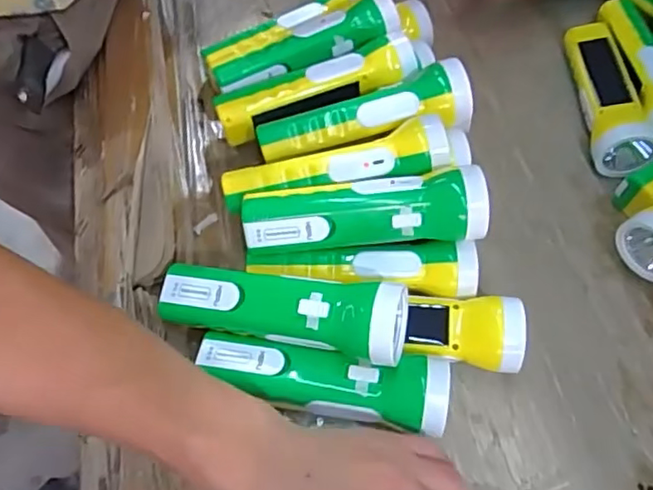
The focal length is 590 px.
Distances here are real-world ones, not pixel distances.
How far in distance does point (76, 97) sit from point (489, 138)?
1.315ft

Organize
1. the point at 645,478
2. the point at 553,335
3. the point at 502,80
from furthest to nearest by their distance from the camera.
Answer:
the point at 502,80
the point at 553,335
the point at 645,478

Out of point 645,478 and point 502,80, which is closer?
point 645,478

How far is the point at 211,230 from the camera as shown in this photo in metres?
0.486

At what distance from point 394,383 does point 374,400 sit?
0.017 m

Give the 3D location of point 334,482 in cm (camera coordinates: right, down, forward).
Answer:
(0.4, 12.2, 30.6)

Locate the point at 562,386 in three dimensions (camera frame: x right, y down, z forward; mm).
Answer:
(169, 102, 424)

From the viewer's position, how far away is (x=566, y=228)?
490mm

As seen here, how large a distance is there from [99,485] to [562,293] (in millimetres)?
361

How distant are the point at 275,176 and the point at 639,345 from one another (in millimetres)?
297

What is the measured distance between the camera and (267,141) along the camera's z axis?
1.489ft

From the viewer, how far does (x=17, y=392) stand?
0.299 metres

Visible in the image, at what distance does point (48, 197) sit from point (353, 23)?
37.6cm

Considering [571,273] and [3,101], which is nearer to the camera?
[571,273]

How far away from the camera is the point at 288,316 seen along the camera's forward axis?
0.381m

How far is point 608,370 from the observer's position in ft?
1.412

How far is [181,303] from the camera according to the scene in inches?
15.91

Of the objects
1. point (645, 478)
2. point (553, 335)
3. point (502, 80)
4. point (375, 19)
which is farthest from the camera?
point (502, 80)

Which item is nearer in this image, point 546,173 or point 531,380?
point 531,380

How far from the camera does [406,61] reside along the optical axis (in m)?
0.485

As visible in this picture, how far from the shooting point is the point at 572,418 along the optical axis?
41.3 cm

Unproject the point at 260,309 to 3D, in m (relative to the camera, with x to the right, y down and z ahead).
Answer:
(-0.043, 0.042, 0.388)

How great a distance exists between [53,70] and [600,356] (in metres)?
0.540
